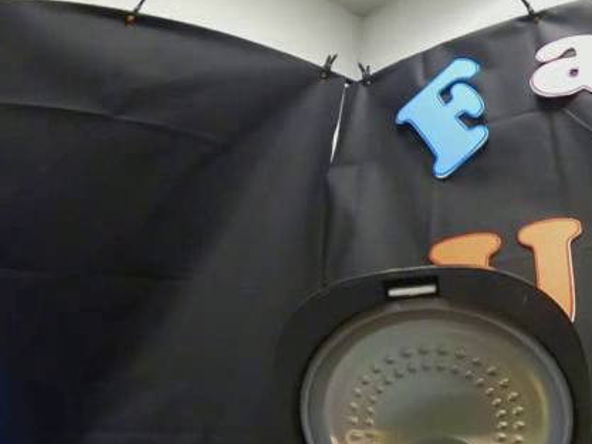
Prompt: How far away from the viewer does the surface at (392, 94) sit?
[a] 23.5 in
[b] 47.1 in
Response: [b] 47.1 in

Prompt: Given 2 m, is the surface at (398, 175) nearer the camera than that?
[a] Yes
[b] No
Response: [a] Yes

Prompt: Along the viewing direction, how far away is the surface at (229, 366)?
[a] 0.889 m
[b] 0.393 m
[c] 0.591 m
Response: [a] 0.889 m

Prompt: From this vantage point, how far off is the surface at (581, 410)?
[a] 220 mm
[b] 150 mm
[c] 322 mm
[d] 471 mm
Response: [a] 220 mm

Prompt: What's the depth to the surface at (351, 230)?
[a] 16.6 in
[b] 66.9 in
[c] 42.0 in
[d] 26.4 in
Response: [c] 42.0 in

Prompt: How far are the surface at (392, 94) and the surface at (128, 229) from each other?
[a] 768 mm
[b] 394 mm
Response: [a] 768 mm

